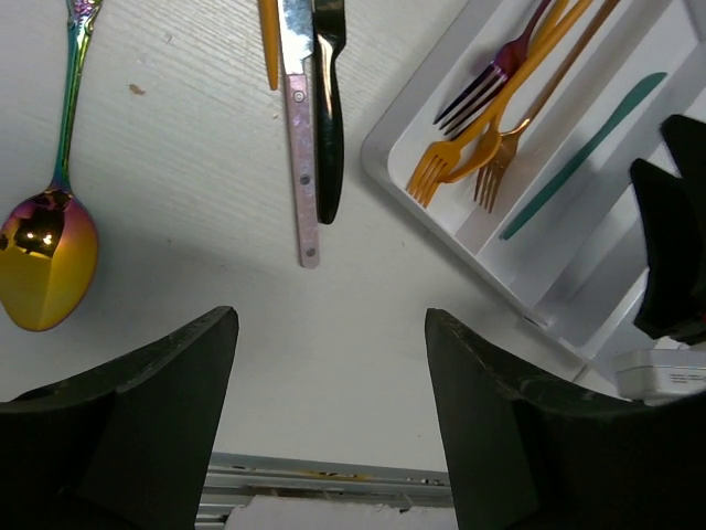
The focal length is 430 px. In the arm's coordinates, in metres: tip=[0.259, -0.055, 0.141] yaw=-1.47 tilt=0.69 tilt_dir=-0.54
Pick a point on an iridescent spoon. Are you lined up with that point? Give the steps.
Iridescent spoon: at (47, 234)
Going straight down, the gripper lands at: (243, 230)
Gap right in the picture ≈ -0.096 m
Gap up in the picture ≈ 0.014 m
Picture right, in the arm's axes = (cos(yaw), sin(yaw)) = (cos(-1.47), sin(-1.47)) = (0.101, -0.995)
Picture up, in the arm's axes = (-sin(yaw), cos(yaw)) = (0.995, 0.101)
Move = gap right × picture right + gap up × picture up = -0.096 × (0.101, -0.995) + 0.014 × (0.995, 0.101) = (0.004, 0.097) m
New position = tip + move = (0.259, -0.055) + (0.004, 0.097) = (0.263, 0.042) m
Distance to move = √(0.004² + 0.097²) = 0.097 m
Lined up (within 0.02 m)? 0.097 ≥ 0.02, so no
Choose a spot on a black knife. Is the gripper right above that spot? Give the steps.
Black knife: at (332, 35)
Going straight down, the gripper lands at: (243, 230)
Gap right in the picture ≈ 0.055 m
Gap up in the picture ≈ 0.106 m
Picture right, in the arm's axes = (cos(yaw), sin(yaw)) = (cos(-1.47), sin(-1.47)) = (0.101, -0.995)
Picture up, in the arm's axes = (-sin(yaw), cos(yaw)) = (0.995, 0.101)
Move = gap right × picture right + gap up × picture up = 0.055 × (0.101, -0.995) + 0.106 × (0.995, 0.101) = (0.111, -0.044) m
New position = tip + move = (0.259, -0.055) + (0.111, -0.044) = (0.370, -0.099) m
Distance to move = √(0.111² + (-0.044)²) = 0.119 m
Lined up (within 0.02 m)? 0.119 ≥ 0.02, so no
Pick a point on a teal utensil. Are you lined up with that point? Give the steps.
Teal utensil: at (643, 88)
Going straight down, the gripper lands at: (243, 230)
Gap right in the picture ≈ 0.322 m
Gap up in the picture ≈ 0.084 m
Picture right, in the arm's axes = (cos(yaw), sin(yaw)) = (cos(-1.47), sin(-1.47)) = (0.101, -0.995)
Picture up, in the arm's axes = (-sin(yaw), cos(yaw)) = (0.995, 0.101)
Move = gap right × picture right + gap up × picture up = 0.322 × (0.101, -0.995) + 0.084 × (0.995, 0.101) = (0.116, -0.312) m
New position = tip + move = (0.259, -0.055) + (0.116, -0.312) = (0.375, -0.367) m
Distance to move = √(0.116² + (-0.312)²) = 0.333 m
Lined up (within 0.02 m)? 0.333 ≥ 0.02, so no
